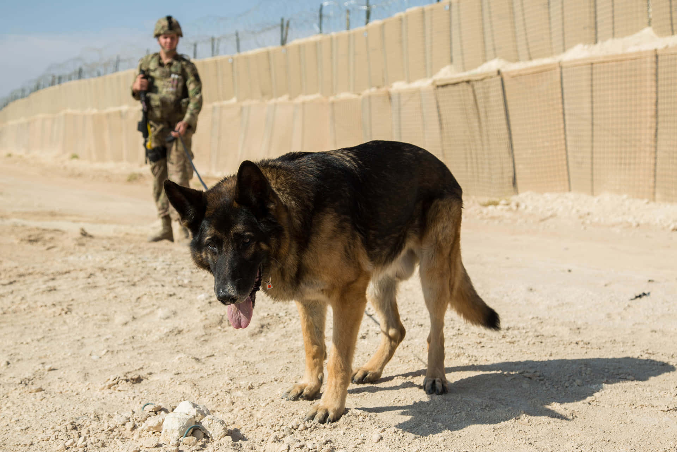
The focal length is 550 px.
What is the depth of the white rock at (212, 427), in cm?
312.9
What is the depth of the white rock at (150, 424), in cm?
320.1
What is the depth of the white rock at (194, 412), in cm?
322.3
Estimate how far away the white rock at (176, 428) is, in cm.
310.4
